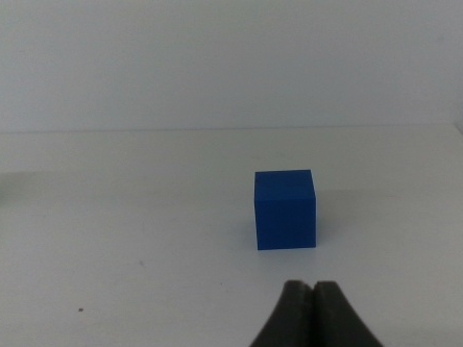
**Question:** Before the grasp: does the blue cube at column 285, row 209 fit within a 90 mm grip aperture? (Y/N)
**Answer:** Y

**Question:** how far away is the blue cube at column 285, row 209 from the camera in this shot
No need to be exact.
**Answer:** Roughly 0.38 m

